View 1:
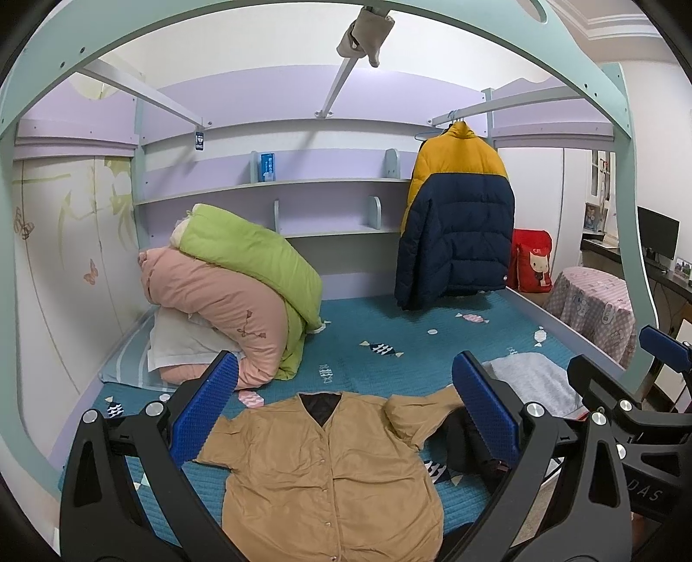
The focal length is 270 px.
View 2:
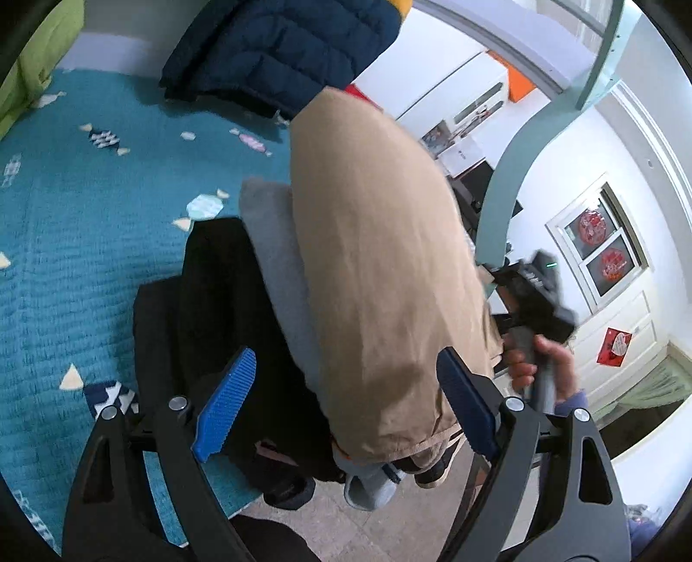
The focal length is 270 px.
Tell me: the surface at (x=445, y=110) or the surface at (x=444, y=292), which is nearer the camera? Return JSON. {"result": "surface at (x=444, y=292)"}
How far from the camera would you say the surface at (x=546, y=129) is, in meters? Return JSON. {"result_m": 0.527}
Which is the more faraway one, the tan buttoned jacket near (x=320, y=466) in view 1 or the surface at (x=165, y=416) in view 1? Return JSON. {"result": "tan buttoned jacket near (x=320, y=466) in view 1"}
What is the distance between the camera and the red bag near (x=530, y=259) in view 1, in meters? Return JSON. {"result_m": 1.368}
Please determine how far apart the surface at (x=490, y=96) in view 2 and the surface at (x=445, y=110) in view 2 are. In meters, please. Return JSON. {"result_m": 0.438}
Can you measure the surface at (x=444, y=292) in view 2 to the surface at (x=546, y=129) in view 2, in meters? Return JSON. {"result_m": 0.802}
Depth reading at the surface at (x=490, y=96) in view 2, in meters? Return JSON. {"result_m": 1.392}
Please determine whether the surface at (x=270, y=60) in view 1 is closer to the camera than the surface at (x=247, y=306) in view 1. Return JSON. {"result": false}
